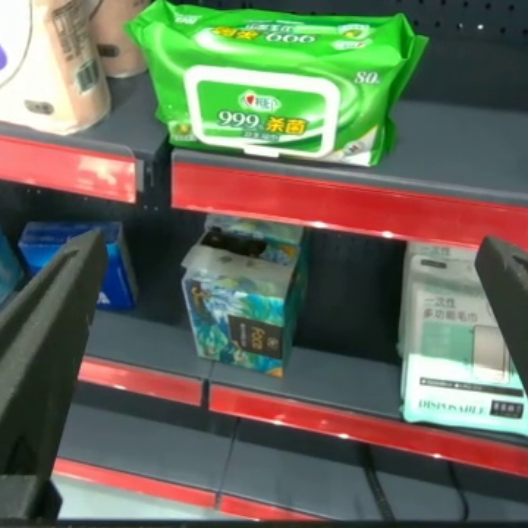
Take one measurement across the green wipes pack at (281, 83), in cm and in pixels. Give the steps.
True size ≈ 18.6 cm
Opposite edges: (151, 76), (400, 91)
Apparent size = √((400 − 151)² + (91 − 76)²) = 249 px
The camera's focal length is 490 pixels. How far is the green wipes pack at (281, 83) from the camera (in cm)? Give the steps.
Distance from the camera = focal length × true size ÷ apparent size = 490 × 18.6 ÷ 249 = 36.6 cm
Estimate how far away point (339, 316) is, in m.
0.78
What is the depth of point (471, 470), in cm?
94.3
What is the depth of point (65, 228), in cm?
69.3
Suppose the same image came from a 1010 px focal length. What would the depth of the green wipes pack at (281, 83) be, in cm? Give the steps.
Distance from the camera = focal length × true size ÷ apparent size = 1010 × 18.6 ÷ 249 = 75.4 cm
